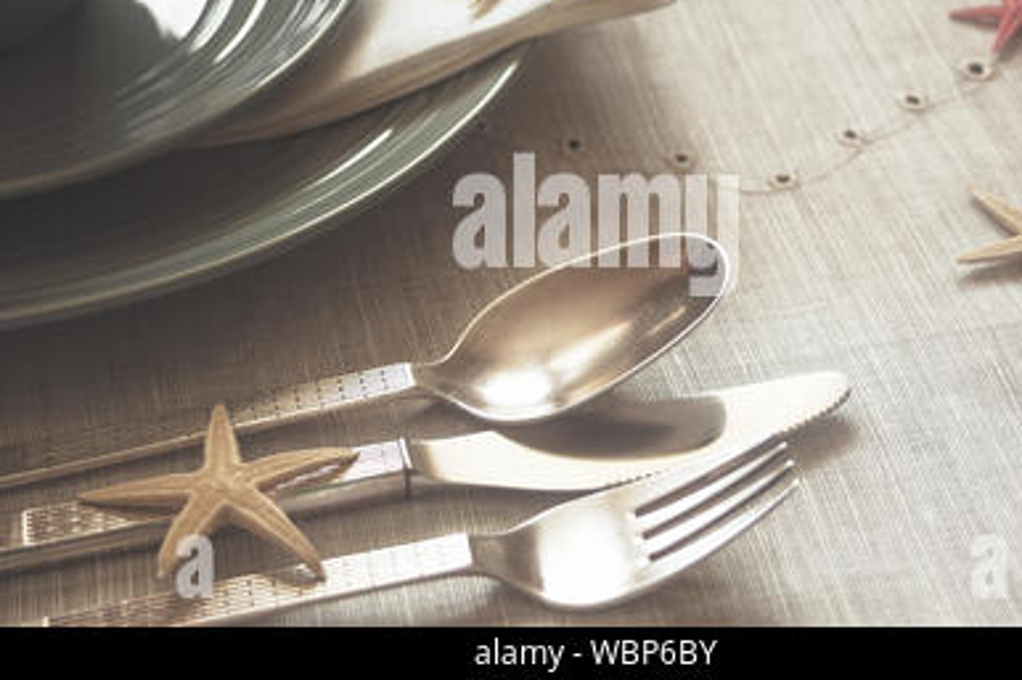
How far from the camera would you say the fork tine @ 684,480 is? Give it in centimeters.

Somewhere near 49 cm.

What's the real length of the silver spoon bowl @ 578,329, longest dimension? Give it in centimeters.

Roughly 7 cm at its longest.

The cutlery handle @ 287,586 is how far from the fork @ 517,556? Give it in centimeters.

5 cm or so.

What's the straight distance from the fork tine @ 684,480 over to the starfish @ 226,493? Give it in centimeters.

I get 10 cm.

